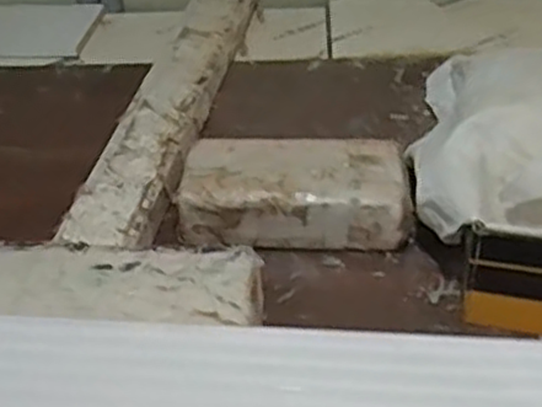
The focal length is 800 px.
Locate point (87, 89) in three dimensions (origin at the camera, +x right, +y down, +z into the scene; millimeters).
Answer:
(-247, -155, 1058)

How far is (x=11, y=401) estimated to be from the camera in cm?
48.3

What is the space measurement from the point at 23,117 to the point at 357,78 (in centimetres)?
43.4

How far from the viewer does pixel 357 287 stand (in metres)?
0.724

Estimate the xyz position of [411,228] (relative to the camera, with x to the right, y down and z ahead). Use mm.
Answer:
(128, 23, 753)

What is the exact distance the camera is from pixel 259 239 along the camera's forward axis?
0.756 m

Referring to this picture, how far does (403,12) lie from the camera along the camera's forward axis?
127.7 cm

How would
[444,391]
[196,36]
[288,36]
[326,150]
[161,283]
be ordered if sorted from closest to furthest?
[444,391]
[161,283]
[326,150]
[196,36]
[288,36]

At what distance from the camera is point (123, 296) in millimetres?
564

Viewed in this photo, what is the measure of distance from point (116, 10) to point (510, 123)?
79.2cm

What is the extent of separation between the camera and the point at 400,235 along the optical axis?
74.1 centimetres

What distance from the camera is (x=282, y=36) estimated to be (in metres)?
1.192

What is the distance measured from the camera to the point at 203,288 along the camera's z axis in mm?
565

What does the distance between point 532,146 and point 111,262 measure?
1.136 ft

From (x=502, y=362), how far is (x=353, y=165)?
0.301m

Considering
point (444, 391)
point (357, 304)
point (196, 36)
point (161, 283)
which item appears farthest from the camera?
point (196, 36)

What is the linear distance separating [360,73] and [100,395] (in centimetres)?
66.3

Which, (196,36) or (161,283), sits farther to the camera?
(196,36)

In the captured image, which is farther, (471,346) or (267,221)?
(267,221)

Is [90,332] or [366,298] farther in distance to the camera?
[366,298]

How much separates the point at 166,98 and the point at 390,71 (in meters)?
0.305

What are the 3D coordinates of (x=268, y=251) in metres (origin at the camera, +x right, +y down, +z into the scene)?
(-0.003, 0.046, 0.761)

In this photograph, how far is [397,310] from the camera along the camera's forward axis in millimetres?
701
